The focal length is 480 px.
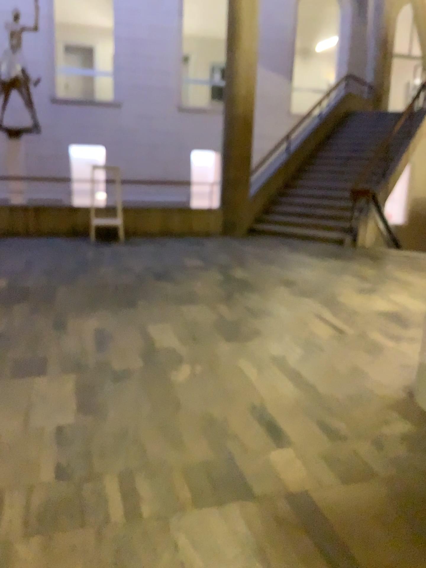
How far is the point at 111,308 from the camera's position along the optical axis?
4.41 m

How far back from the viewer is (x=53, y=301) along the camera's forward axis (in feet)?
14.9

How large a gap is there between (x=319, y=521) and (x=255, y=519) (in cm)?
25

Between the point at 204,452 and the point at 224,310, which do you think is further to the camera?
the point at 224,310

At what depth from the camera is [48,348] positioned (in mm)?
3488

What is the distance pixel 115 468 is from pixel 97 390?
77 centimetres

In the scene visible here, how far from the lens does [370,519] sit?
1.92 meters

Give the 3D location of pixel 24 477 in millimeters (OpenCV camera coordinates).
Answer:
(-819, 869, 2104)

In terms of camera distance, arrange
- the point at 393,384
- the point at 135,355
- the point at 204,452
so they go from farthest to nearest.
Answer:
the point at 135,355 → the point at 393,384 → the point at 204,452

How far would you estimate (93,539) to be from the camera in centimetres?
178

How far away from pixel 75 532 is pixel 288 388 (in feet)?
5.20

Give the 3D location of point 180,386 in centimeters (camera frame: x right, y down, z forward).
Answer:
(-20, 67, 298)

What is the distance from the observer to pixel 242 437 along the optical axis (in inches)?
96.6

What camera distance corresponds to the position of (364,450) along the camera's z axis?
239cm

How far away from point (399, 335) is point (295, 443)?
6.52 feet

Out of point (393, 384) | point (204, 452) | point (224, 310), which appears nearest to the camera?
point (204, 452)

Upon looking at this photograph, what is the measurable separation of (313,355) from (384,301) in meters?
1.69

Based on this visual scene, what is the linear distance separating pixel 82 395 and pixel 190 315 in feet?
5.43

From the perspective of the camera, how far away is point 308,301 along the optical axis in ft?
15.9

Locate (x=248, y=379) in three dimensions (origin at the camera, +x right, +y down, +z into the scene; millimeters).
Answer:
(235, 657, 3119)

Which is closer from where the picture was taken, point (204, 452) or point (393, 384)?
point (204, 452)

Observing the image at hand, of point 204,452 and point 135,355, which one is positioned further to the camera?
point 135,355

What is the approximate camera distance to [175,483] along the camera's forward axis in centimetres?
209
